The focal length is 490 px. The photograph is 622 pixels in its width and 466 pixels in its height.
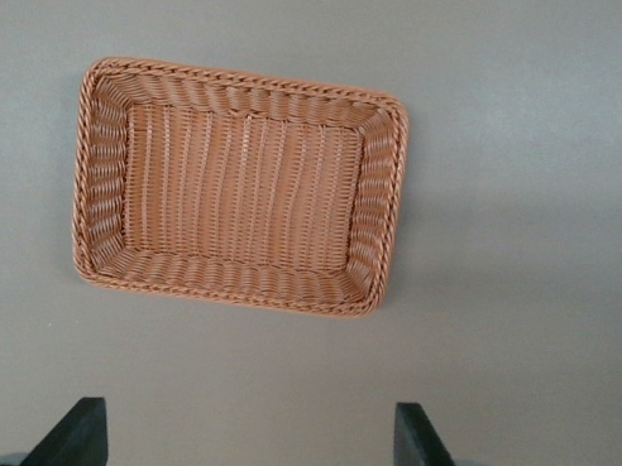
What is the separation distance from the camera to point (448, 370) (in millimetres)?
631

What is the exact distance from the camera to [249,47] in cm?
55.8

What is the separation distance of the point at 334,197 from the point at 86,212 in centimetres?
27.8

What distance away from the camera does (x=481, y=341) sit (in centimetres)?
62.8

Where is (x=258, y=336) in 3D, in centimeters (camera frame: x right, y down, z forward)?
(-6.6, 12.9, 60.6)

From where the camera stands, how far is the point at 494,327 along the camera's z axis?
0.627 metres

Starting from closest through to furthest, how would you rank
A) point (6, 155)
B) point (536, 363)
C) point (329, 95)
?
point (329, 95)
point (6, 155)
point (536, 363)

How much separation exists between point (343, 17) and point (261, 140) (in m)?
0.167

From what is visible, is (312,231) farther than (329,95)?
Yes

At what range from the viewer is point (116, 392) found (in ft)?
1.978

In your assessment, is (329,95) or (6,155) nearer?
(329,95)

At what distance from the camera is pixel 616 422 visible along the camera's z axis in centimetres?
65.7

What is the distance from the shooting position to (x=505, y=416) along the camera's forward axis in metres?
0.645

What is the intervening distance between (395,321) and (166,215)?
0.309 metres

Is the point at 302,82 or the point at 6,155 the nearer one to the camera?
the point at 302,82

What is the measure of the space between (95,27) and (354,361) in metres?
0.502

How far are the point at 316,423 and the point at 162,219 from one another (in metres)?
0.326

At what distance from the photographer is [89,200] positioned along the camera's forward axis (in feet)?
1.687

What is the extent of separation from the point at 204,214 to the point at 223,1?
24.1cm

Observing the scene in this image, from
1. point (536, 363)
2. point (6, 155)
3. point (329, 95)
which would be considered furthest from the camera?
point (536, 363)

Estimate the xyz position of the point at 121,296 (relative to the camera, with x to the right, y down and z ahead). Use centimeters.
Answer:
(-23.2, 7.8, 58.6)

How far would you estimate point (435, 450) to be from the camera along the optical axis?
0.398 feet

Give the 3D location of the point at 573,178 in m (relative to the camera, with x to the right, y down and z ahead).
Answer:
(0.315, -0.065, 0.607)
